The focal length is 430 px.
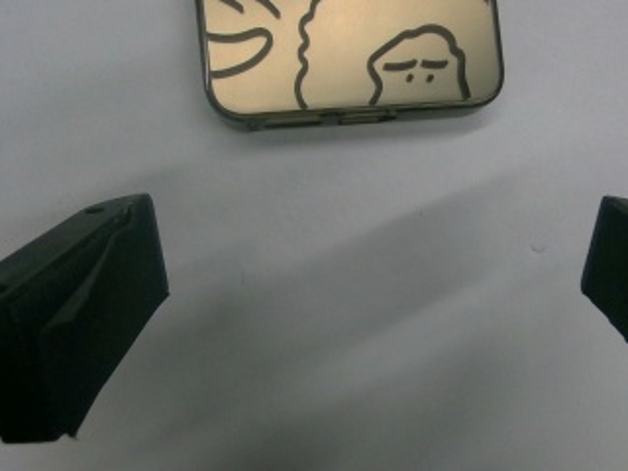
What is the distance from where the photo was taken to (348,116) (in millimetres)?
113

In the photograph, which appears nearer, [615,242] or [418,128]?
[615,242]

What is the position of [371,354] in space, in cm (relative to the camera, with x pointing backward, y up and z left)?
(-11.8, -3.3, -1.6)

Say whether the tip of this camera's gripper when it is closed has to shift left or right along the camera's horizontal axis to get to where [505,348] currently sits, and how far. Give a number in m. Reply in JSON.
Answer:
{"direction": "right", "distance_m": 0.041}

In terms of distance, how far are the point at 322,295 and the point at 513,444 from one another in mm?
71

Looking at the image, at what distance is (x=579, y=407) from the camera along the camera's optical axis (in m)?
0.120

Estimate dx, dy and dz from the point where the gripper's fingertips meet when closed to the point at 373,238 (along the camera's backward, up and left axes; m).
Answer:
(-0.013, -0.005, -0.002)

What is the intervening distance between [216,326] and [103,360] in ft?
0.153

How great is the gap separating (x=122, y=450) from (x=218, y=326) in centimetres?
3.9

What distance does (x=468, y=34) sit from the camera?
0.111 metres

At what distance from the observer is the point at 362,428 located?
117 mm

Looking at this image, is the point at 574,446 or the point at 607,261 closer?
the point at 607,261

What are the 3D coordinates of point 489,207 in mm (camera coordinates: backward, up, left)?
(-121, 8, -52)

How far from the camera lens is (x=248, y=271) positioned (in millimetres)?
118

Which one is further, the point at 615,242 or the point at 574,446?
the point at 574,446

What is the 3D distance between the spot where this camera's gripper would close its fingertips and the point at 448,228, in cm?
2.7

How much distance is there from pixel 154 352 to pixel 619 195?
0.143 meters

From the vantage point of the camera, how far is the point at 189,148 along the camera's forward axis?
0.388ft

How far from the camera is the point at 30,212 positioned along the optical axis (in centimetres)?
11.6

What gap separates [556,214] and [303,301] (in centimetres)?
8.0

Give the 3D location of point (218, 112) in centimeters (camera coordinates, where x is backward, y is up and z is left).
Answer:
(-10.9, 3.1, 2.4)

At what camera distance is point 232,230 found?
0.387 ft

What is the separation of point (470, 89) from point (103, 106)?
0.098 meters

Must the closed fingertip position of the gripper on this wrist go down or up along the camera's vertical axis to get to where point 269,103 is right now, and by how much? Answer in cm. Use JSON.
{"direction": "up", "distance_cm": 2.9}

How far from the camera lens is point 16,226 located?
11.6cm
